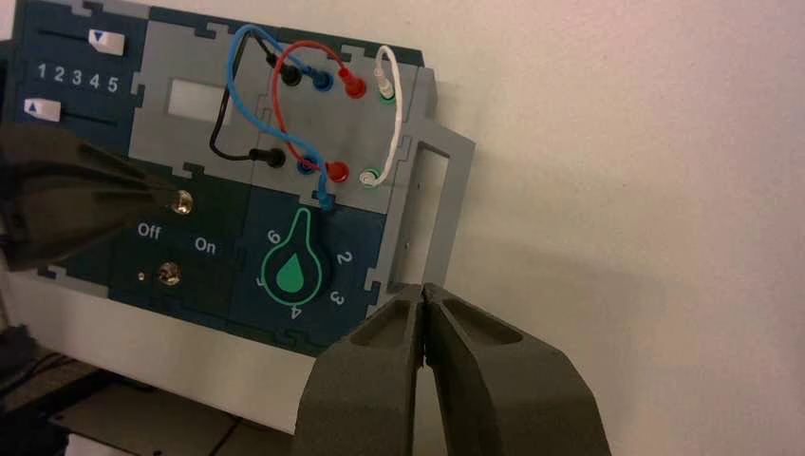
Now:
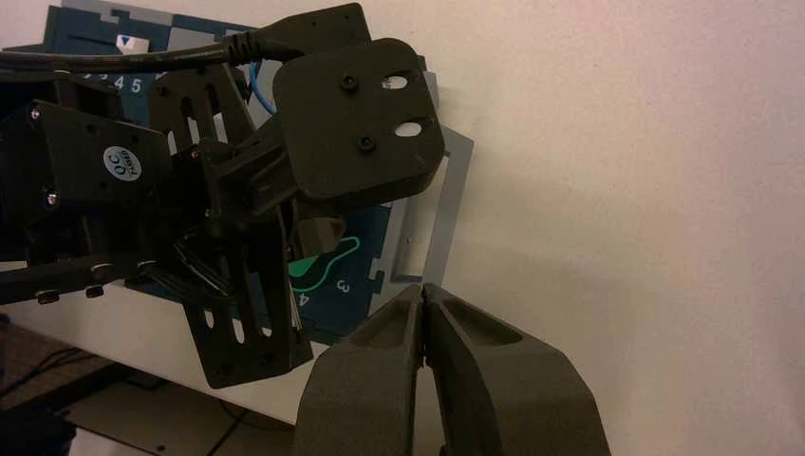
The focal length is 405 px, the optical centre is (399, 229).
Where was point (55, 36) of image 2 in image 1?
[24, 31]
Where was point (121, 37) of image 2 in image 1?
[93, 32]
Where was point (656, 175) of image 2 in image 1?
[666, 173]
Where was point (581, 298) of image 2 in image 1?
[587, 302]
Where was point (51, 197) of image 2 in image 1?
moved
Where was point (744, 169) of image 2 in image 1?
[759, 166]
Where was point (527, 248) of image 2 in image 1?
[530, 250]
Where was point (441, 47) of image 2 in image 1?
[439, 38]
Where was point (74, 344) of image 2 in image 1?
[62, 352]
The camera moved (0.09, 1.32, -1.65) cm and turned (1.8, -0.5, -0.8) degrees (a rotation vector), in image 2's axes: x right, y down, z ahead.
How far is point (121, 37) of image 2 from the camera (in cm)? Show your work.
Same point in image 1: (93, 32)
Lens distortion: small
With the camera's turn undone = (93, 32) rotated by (-1.8, 0.5, 0.8) degrees = (106, 45)
Shift in x = 106 − 121 = -15 px
Pixels from centre = 106 − 399 = -293 px
Depth = (focal length × move right − pixels from centre × move ahead) / shift = (405 × 0.09 − (-293) × (-1.65)) / (-15) = (36.45 − 483.45) / (-15) = -447 / (-15) = 29.8 cm
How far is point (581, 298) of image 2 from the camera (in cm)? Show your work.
Same point in image 1: (587, 302)
Lens distortion: small
With the camera's turn undone = (587, 302) rotated by (-1.8, 0.5, 0.8) degrees = (591, 318)
Shift in y = 318 − 298 = 20 px
Pixels from centre = 318 − 229 = 89 px
Depth = (focal length × move down − pixels from centre × move ahead) / shift = (405 × 1.32 − 89 × (-1.65)) / 20 = (534.6 − (-146.85)) / 20 = 681.45 / 20 = 34.1 cm
